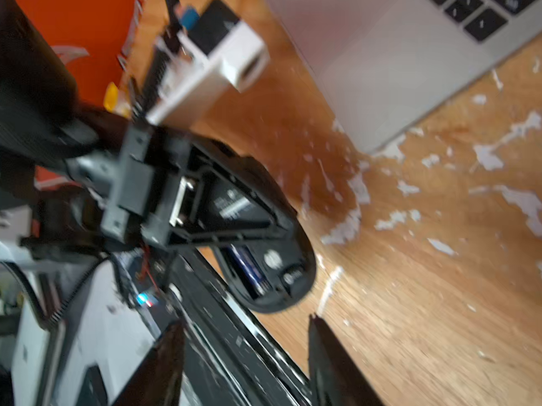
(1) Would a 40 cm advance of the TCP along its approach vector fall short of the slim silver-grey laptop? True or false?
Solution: False.
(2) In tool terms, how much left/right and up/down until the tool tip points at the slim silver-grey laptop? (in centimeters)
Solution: 11.5 cm to the right; 9.7 cm up.
